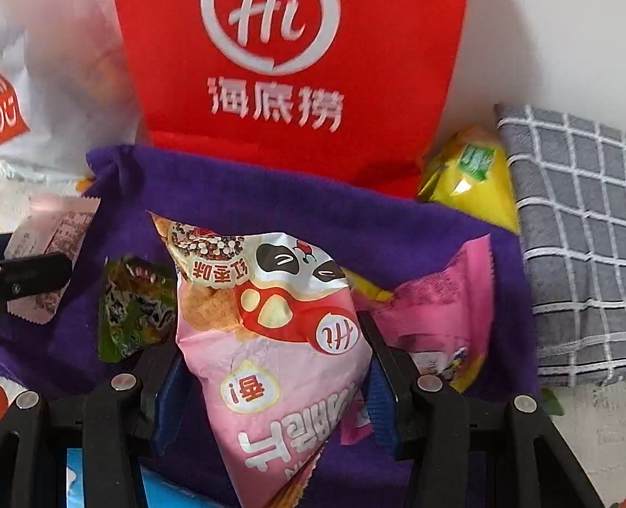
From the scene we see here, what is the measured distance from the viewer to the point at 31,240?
13.3cm

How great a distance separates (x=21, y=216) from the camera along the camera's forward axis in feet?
0.791

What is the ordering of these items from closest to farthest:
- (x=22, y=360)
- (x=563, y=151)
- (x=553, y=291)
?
1. (x=22, y=360)
2. (x=553, y=291)
3. (x=563, y=151)

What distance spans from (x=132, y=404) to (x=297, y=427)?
0.135 feet

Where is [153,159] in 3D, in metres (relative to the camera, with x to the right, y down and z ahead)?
(-0.131, -0.077, 0.251)

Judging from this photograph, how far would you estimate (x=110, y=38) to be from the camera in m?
0.209

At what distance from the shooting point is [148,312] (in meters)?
0.164

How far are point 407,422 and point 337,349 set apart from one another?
2.7cm

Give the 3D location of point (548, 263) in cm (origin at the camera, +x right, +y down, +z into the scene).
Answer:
(16.3, 0.9, 19.2)

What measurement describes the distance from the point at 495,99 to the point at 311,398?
31.2 cm

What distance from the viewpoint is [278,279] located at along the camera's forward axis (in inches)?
3.67

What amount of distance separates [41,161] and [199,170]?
17.2cm

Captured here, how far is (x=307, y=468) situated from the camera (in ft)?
0.250

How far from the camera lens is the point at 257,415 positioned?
76 mm

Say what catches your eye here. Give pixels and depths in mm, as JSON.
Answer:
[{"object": "green candy", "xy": [130, 314], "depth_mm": 169}, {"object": "purple cloth", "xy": [380, 231], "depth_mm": 237}, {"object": "pink snack bag", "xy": [270, 352], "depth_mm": 82}]

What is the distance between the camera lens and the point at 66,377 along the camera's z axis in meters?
0.159

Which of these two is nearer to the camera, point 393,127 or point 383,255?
point 393,127

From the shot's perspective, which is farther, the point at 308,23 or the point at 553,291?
the point at 553,291
